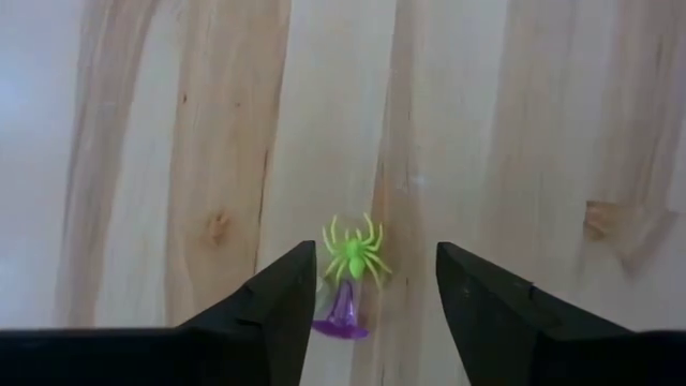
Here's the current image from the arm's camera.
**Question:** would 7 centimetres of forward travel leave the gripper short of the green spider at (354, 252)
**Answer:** no

